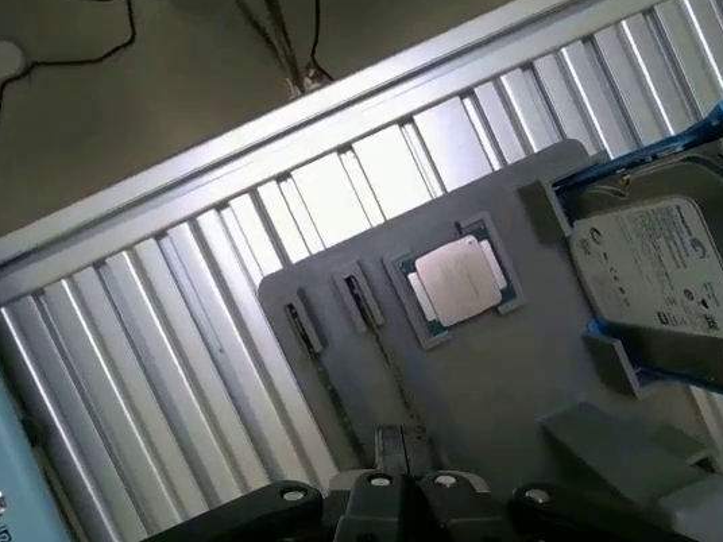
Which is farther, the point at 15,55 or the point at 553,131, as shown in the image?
the point at 15,55

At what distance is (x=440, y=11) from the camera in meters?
1.161

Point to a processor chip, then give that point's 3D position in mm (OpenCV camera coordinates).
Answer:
(459,279), at (54, 5, 293)

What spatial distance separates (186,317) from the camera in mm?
314

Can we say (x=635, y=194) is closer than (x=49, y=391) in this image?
Yes

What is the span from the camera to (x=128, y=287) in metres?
0.313

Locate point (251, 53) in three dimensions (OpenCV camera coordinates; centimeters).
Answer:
(-24.5, -48.6, 118.5)

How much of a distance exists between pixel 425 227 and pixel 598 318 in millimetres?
112

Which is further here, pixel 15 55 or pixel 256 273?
pixel 15 55

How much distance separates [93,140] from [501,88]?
1.120m

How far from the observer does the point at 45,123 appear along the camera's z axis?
118.8 cm

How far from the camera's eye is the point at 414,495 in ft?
0.370

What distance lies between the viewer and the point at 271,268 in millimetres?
313

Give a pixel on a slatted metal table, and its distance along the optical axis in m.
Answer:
[201, 299], 0.314 m

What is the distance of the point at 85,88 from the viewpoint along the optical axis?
1189 millimetres

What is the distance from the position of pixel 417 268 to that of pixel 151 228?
6.19 inches

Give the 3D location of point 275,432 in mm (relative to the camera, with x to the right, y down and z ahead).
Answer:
(-51, 96, 314)

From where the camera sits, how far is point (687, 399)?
31.1cm

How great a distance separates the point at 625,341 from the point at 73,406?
1.039ft
